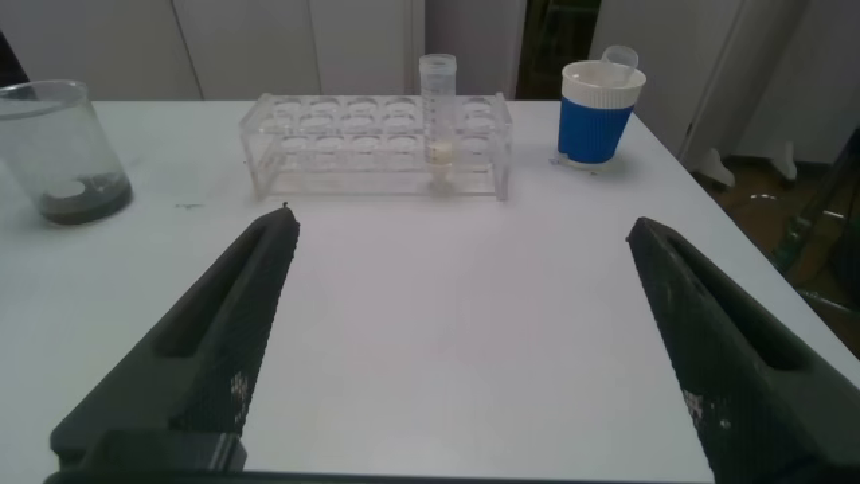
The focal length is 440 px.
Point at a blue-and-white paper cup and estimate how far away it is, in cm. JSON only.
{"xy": [595, 105], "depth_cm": 40.7}
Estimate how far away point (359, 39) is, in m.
1.139
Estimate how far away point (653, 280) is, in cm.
11.1
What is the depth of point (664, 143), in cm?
158.1
